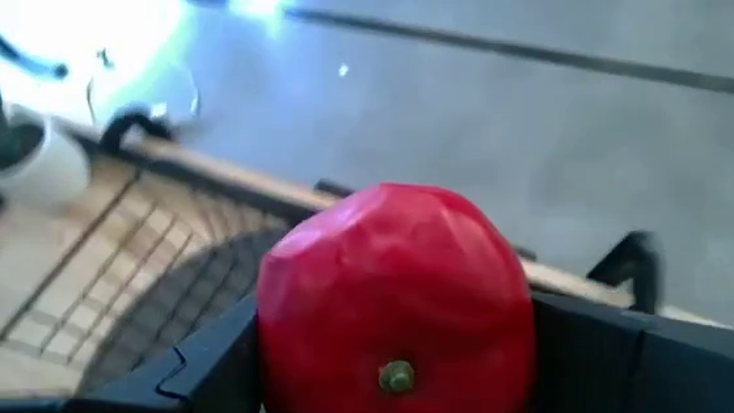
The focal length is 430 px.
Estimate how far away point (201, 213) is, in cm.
48.7
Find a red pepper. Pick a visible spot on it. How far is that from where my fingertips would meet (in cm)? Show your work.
Where the fingertips would meet: at (384, 309), depth ~ 10.9 cm
Red pepper: at (396, 334), depth ~ 7.9 cm
Ahead = object depth - fingertip depth = 7.9 - 10.9 = -3.0 cm
Right of the fingertips ~ -0.1 cm
Down from the fingertips ~ 0.0 cm
Total distance = sqrt(ahead**2 + right**2 + down**2) = sqrt((-3.0)**2 + (-0.1)**2 + 0.0**2) = 3.0 cm
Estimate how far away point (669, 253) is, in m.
1.226
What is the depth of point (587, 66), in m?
1.597
